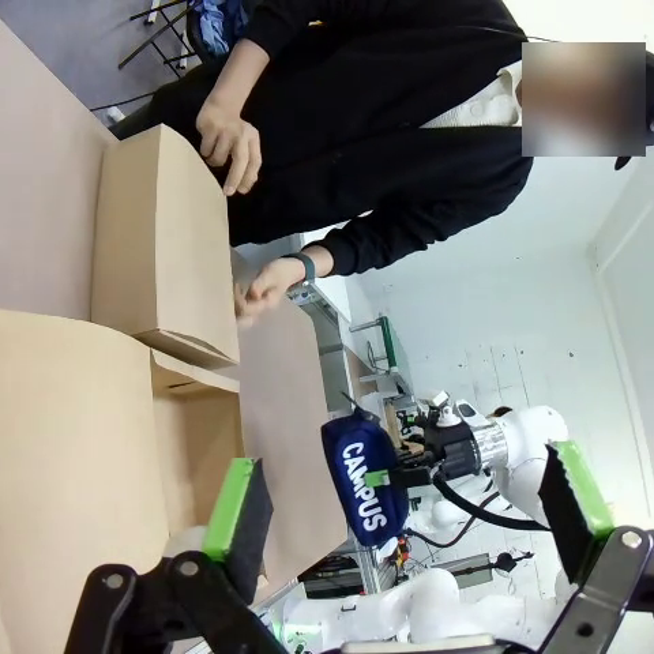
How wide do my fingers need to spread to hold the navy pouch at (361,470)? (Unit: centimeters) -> about 9.1 cm
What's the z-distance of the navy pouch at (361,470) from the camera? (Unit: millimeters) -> about 736 mm
